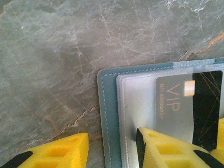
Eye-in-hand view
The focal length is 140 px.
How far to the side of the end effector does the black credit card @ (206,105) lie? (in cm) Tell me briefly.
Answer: Approximately 7.3cm to the right.
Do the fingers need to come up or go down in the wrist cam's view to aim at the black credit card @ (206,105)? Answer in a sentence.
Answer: Shift up.
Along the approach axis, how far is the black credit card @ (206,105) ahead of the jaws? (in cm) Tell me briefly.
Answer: Looks like 2.0cm.
